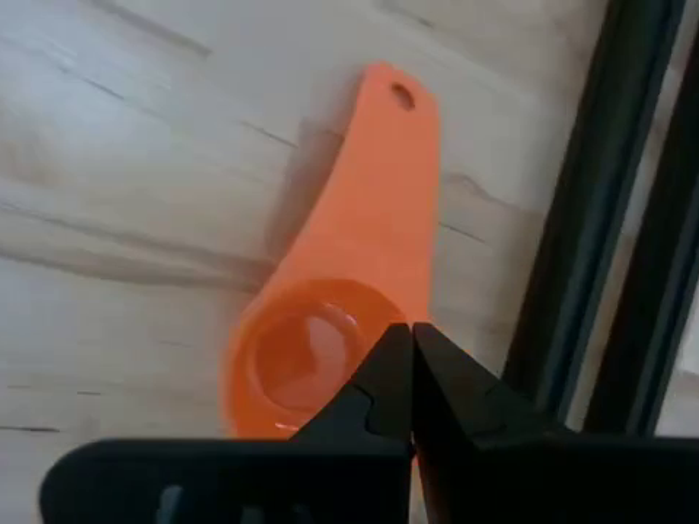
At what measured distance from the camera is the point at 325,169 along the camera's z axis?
15.3 centimetres

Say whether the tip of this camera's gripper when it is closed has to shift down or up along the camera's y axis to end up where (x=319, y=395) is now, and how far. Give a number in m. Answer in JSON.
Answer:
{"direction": "down", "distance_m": 0.020}

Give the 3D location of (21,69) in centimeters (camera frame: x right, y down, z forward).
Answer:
(-8.3, -4.9, 12.0)

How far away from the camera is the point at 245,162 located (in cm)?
14.3

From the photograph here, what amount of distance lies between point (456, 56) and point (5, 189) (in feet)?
0.48

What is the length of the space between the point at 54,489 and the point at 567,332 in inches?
7.51

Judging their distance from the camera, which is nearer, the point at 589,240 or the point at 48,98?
the point at 48,98

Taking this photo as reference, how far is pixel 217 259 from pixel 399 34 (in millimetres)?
96

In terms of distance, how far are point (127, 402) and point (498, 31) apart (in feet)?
0.58

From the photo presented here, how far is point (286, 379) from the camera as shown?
13.6 centimetres

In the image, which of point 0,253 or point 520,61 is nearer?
point 0,253

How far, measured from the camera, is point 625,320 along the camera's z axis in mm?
216

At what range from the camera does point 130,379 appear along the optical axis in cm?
13.9

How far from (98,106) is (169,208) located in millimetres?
32

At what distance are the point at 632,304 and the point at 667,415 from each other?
0.224 feet

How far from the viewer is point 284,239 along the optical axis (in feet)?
0.49

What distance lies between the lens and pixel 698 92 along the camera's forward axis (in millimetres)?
208

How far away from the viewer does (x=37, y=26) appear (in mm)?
120

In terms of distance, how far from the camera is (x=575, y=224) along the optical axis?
187 mm

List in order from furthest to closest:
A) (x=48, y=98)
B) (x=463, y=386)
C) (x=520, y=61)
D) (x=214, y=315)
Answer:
(x=520, y=61), (x=214, y=315), (x=48, y=98), (x=463, y=386)

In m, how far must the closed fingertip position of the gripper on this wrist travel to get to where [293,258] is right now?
0.04

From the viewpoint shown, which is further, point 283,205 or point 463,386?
point 283,205

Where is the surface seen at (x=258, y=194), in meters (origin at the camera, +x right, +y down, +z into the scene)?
(-0.028, -0.021, 0.146)

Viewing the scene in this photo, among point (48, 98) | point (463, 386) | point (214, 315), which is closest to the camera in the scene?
point (463, 386)

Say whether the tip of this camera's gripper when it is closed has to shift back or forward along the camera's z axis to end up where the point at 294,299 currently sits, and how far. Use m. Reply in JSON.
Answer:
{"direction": "forward", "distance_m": 0.025}

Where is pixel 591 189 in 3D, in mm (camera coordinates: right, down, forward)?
(98, -29, 186)

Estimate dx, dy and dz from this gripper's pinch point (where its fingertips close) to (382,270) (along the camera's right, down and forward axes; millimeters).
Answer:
(-4, -17, 33)
